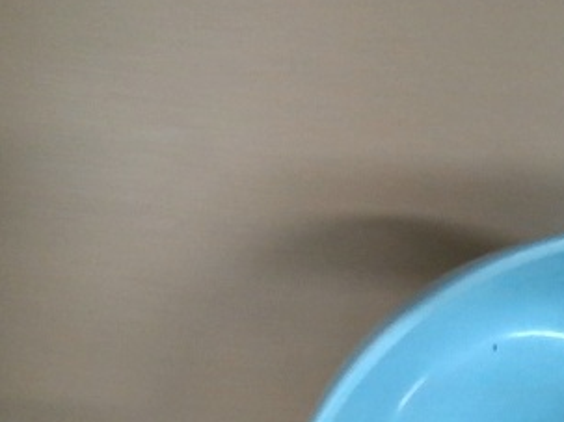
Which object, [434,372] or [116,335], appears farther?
[116,335]

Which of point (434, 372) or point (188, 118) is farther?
point (188, 118)

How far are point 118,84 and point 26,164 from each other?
1.34 inches

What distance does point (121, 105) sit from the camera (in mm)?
204

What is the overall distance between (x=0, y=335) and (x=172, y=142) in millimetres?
75

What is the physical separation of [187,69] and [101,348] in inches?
3.24

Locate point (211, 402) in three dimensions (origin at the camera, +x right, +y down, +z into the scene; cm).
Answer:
(-2.0, 5.5, 20.6)

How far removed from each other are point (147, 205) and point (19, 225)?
0.04 metres

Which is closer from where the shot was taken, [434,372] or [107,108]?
[434,372]

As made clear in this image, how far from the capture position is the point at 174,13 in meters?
0.20

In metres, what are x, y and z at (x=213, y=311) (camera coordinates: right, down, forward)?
(-0.019, 0.029, 0.204)

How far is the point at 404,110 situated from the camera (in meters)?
0.20

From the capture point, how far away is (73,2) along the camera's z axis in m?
0.20

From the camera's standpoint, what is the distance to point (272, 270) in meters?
0.20

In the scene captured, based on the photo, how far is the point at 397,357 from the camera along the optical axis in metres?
0.17

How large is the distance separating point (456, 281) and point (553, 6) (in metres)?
0.10

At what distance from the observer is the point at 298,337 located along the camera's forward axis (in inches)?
7.98

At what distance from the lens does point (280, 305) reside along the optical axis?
0.665ft

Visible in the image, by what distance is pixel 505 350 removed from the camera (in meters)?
0.17

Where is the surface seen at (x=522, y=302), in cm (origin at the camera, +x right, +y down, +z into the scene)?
(5.7, 2.2, 16.8)

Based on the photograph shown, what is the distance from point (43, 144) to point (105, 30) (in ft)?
0.12
